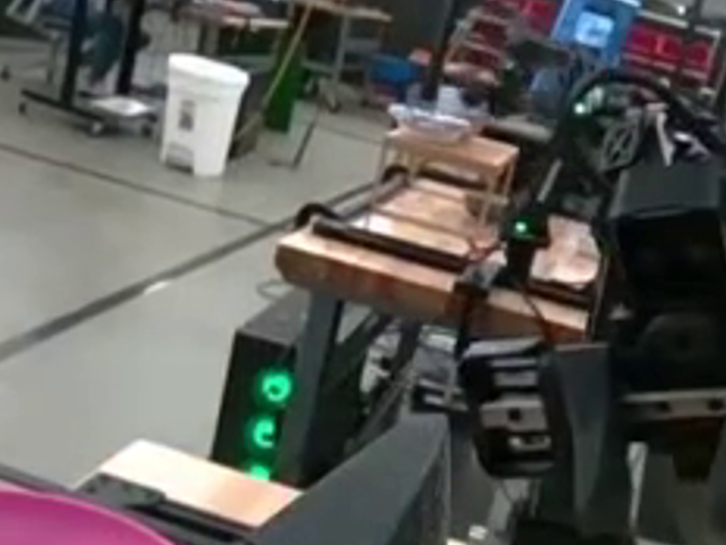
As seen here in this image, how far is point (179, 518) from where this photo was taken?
859mm

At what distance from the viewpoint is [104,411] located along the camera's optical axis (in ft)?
9.875

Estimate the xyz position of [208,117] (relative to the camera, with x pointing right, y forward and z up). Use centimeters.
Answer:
(-79.9, 562.1, 82.4)

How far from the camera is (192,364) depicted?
343.3cm

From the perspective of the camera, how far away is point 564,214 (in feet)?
6.731

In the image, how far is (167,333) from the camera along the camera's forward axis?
364.7 centimetres

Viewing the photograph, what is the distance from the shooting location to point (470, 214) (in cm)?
227.5

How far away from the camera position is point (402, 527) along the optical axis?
0.078 meters

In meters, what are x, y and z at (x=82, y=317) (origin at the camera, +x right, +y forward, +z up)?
(-0.928, 3.623, -0.156)

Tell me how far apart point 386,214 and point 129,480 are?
1289 millimetres

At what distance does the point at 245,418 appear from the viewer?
7.402ft

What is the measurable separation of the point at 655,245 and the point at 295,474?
1790 mm

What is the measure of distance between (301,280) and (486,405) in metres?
1.428

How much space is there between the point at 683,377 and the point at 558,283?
1547 millimetres

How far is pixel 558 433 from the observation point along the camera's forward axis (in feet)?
1.213

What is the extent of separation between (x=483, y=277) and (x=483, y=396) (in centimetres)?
143.1

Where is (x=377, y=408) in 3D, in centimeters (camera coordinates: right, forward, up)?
(4.4, 258.6, -34.4)
